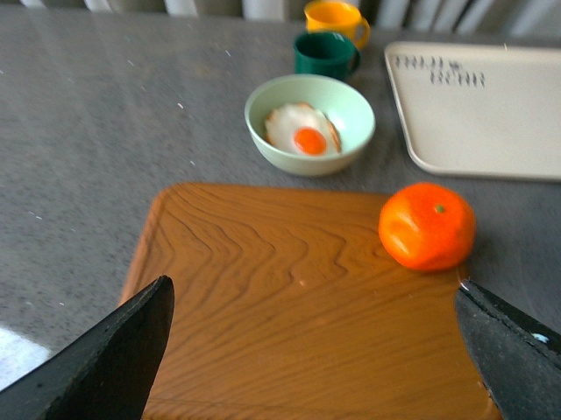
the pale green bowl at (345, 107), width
My estimate is 12.6 cm.
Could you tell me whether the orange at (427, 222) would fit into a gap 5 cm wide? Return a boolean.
false
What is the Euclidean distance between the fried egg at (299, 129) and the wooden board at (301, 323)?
Around 21.0 cm.
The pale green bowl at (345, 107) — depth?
Around 39.5 cm.
